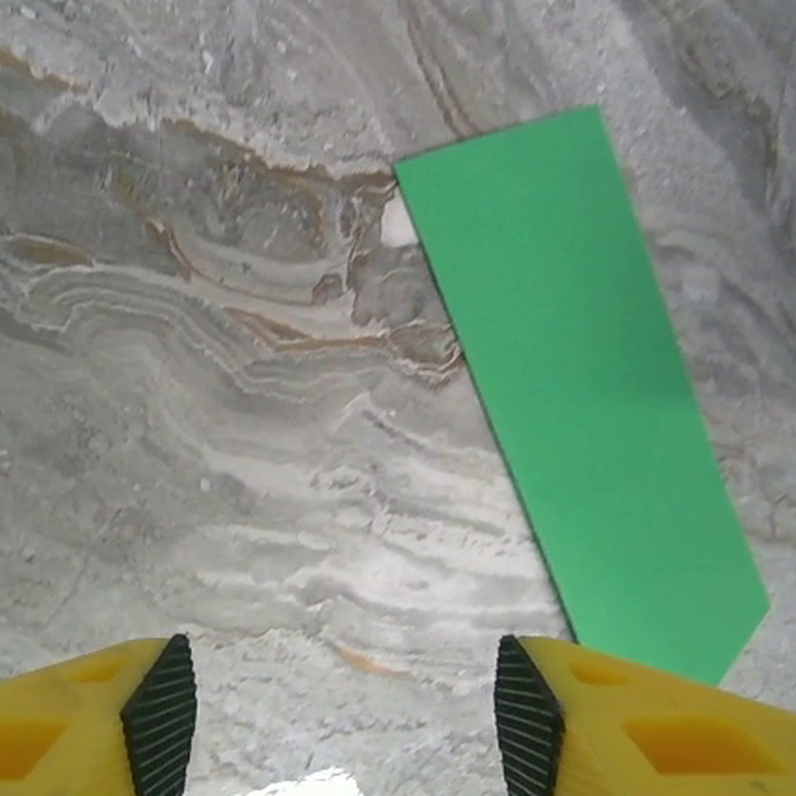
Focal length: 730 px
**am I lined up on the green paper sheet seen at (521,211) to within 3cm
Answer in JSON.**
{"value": false}

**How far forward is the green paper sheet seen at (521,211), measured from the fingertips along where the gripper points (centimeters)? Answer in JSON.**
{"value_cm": 15.3}

